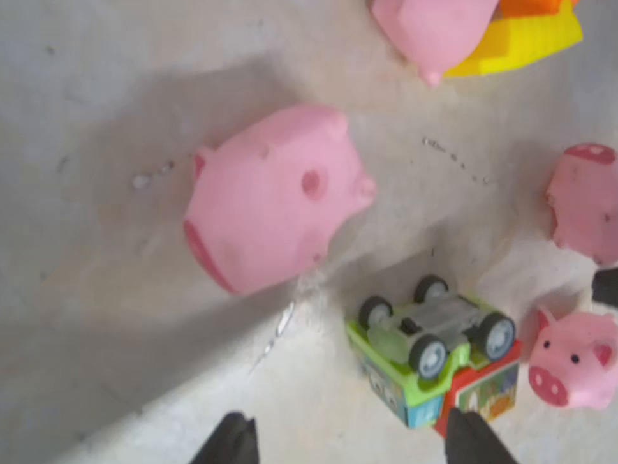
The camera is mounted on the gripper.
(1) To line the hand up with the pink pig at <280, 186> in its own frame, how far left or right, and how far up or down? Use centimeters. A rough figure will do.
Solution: Move 1 cm to the left and 5 cm up.
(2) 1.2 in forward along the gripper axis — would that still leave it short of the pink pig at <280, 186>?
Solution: no
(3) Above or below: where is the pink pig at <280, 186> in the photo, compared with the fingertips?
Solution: The pink pig at <280, 186> appears above the fingertips in the photo.
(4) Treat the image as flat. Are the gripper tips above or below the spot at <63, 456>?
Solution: The gripper tips appear above the spot at <63, 456> in the image.
